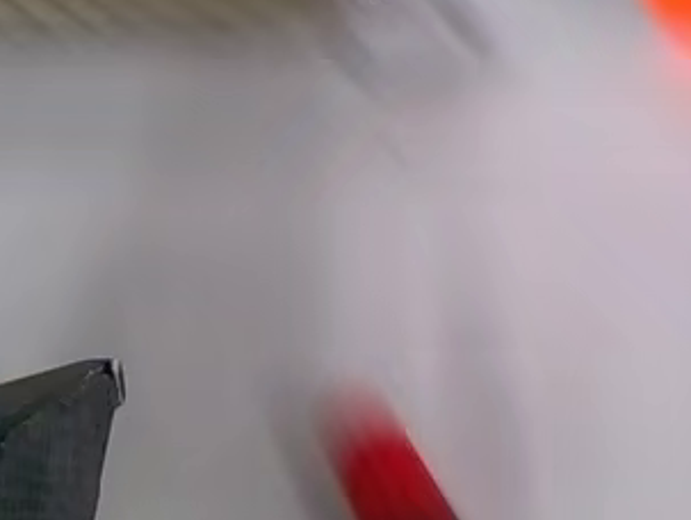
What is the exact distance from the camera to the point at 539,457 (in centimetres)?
18.4

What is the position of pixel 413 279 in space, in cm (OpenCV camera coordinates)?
(1.7, 0.5, 22.7)

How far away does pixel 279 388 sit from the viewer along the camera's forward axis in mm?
200

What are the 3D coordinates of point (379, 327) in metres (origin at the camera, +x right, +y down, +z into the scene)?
(0.008, 0.016, 0.215)

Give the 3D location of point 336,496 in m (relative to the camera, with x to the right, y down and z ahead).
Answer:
(-0.002, 0.047, 0.179)

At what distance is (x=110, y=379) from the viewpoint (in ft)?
0.338

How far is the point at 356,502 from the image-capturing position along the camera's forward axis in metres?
0.176

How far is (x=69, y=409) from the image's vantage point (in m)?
0.088

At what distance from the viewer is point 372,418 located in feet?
0.635

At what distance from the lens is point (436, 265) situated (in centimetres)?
23.1

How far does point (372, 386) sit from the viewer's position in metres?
0.201

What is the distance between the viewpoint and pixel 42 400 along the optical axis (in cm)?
8.4
